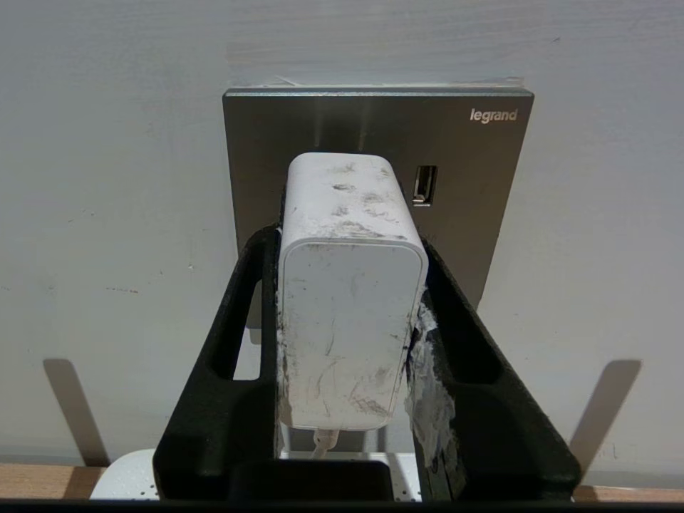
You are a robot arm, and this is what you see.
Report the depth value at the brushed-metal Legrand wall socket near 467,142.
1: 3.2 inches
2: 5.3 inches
2
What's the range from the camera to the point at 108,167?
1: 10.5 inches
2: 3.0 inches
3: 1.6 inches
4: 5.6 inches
4
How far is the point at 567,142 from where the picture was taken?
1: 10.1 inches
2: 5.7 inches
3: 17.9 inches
2
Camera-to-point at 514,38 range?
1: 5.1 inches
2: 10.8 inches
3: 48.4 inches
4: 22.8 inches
1
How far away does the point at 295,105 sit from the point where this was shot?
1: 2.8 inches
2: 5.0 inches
2
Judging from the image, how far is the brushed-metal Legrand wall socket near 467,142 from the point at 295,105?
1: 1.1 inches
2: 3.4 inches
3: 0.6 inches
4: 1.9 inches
4
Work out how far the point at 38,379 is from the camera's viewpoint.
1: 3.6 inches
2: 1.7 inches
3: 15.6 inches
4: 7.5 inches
4
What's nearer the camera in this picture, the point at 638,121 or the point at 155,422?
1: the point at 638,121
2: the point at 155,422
1
